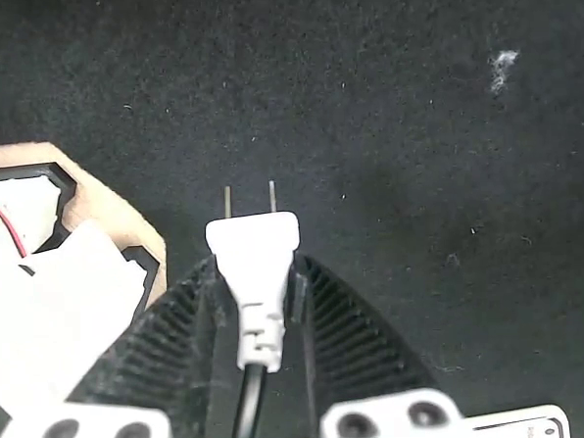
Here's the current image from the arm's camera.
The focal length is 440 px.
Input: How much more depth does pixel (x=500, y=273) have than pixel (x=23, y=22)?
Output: 4.9cm.
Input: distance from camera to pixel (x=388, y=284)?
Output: 21.2cm.
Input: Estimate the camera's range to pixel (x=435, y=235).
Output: 19.9cm.
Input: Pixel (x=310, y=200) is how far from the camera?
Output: 19.1cm.
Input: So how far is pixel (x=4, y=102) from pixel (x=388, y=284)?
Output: 18.1cm.
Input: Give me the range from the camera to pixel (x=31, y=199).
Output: 18.3cm.
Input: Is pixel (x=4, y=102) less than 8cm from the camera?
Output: No.
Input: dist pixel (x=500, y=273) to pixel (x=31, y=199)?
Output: 20.7cm.
